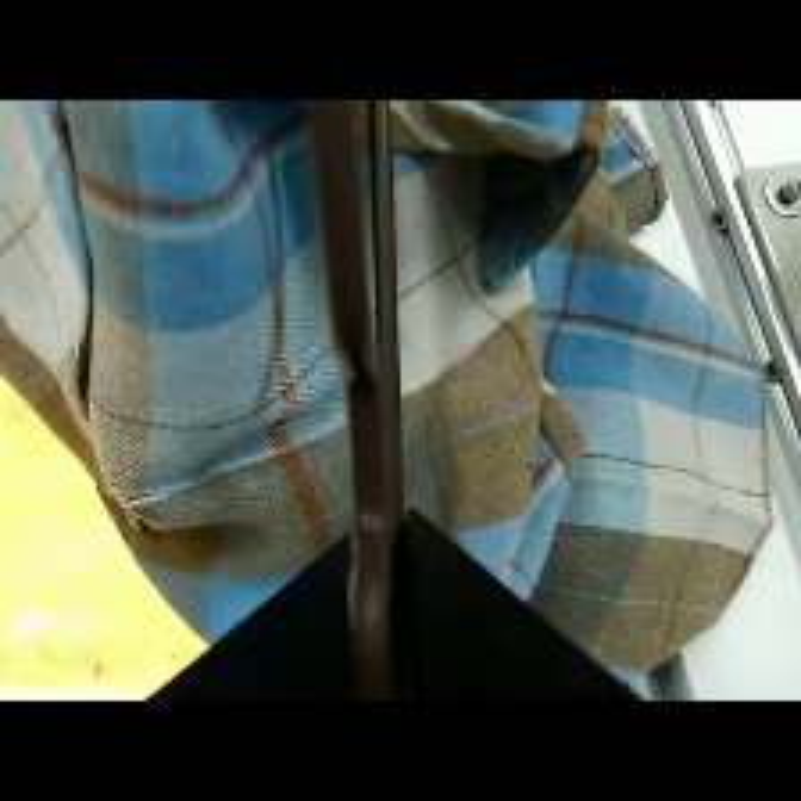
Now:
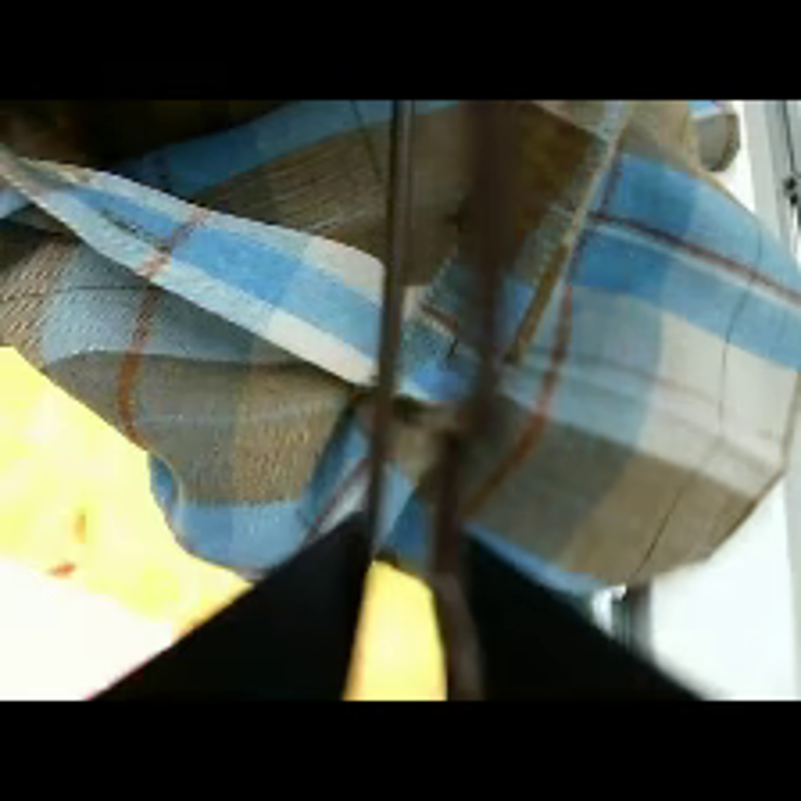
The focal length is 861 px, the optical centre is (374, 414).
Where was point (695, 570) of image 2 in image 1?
[716, 627]
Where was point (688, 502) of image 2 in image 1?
[696, 575]
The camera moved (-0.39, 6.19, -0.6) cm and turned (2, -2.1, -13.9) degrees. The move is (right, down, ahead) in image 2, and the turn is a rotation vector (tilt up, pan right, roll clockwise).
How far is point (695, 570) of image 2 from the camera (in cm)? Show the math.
In image 1: (716, 627)
Lens distortion: small
With the camera's turn undone = (716, 627) rotated by (-2, 2.1, 13.9) degrees = (690, 744)
Shift in y = 744 - 570 = 174 px
Pixels from centre = 744 - 414 = 330 px
Depth = (focal length × move down - pixels from centre × move ahead) / shift = (861 × 6.19 - 330 × (-0.6)) / 174 = (5329.59 - (-198)) / 174 = 5527.59 / 174 = 31.8 cm
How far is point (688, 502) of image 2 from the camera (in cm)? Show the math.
In image 1: (696, 575)
Lens distortion: small
With the camera's turn undone = (696, 575) rotated by (-2, 2.1, 13.9) degrees = (682, 687)
Shift in y = 687 - 502 = 185 px
Pixels from centre = 687 - 414 = 273 px
Depth = (focal length × move down - pixels from centre × move ahead) / shift = (861 × 6.19 - 273 × (-0.6)) / 185 = (5329.59 - (-163.8)) / 185 = 5493.39 / 185 = 29.7 cm
